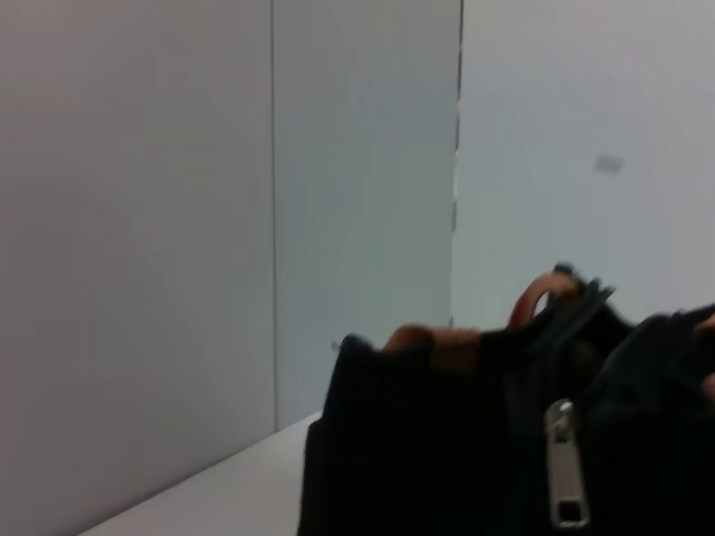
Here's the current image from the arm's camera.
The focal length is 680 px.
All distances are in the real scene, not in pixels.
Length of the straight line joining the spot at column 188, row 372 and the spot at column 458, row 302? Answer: Around 535mm, point to point.
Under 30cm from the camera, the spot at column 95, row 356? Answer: No
